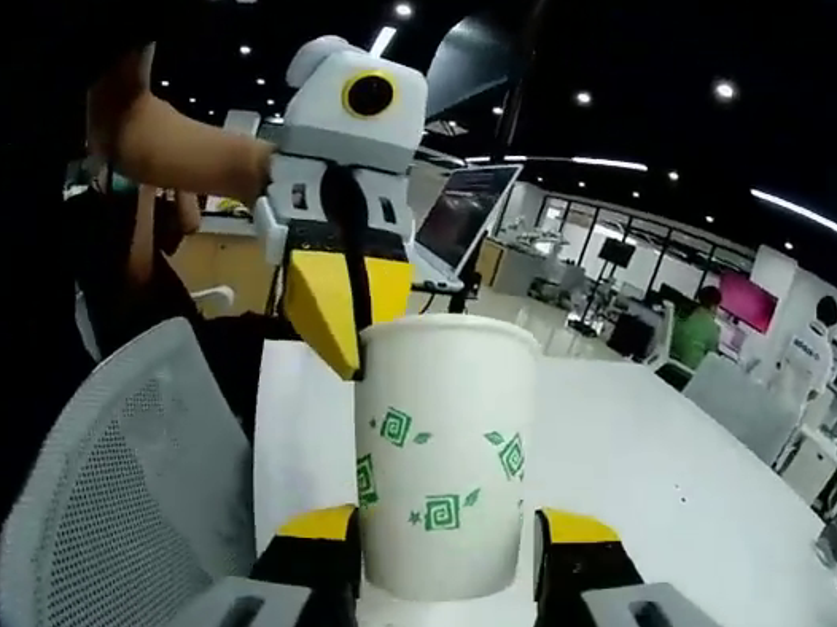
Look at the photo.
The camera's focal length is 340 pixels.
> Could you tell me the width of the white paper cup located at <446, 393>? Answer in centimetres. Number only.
5.4
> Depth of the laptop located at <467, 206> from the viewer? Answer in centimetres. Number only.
63.9
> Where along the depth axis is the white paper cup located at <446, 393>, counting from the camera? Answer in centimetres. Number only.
9.4
